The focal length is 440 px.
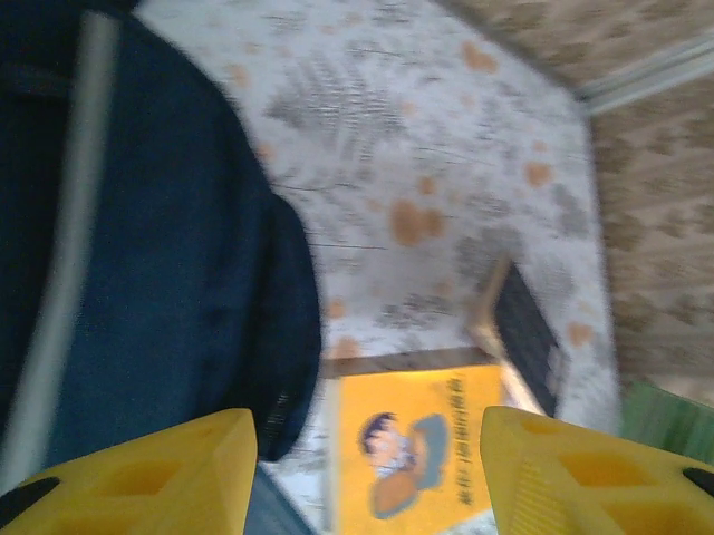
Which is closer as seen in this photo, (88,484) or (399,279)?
(88,484)

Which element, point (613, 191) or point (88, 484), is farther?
point (613, 191)

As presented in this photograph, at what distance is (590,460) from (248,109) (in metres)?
0.32

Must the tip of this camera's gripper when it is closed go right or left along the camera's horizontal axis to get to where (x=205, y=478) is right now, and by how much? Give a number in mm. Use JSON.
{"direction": "left", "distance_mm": 26}

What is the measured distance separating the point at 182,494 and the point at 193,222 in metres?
0.15

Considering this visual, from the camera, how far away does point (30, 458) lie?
0.495 feet

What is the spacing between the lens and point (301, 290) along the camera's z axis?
9.60 inches

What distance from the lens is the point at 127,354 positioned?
0.578 ft

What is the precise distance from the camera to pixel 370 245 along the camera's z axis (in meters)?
0.39

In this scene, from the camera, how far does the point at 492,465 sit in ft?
0.29

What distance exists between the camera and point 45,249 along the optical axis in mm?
157

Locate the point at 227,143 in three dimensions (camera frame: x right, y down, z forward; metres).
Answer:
(-0.070, -0.065, 0.226)

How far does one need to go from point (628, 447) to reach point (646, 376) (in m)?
0.80

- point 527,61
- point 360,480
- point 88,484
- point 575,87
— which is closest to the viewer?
point 88,484

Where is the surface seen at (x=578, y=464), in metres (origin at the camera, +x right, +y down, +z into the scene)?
(0.036, 0.032, 0.070)

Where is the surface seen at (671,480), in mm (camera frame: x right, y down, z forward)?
(44, 30, 61)

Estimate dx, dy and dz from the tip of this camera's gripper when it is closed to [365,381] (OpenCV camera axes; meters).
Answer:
(0.002, 0.055, 0.248)

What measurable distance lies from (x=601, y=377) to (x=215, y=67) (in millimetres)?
678

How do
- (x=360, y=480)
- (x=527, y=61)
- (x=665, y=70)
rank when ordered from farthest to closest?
(x=665, y=70) → (x=527, y=61) → (x=360, y=480)

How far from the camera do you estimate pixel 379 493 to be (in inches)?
13.39

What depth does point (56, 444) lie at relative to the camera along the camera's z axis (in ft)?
0.53

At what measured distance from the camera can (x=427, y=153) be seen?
0.46 m

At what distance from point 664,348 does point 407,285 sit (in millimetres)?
552

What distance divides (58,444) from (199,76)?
6.95 inches

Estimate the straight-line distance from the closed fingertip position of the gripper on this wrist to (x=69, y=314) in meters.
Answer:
0.13

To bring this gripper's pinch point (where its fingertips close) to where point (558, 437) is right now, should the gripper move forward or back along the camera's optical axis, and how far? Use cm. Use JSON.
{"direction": "back", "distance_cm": 2.0}

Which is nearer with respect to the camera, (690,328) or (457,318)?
(457,318)
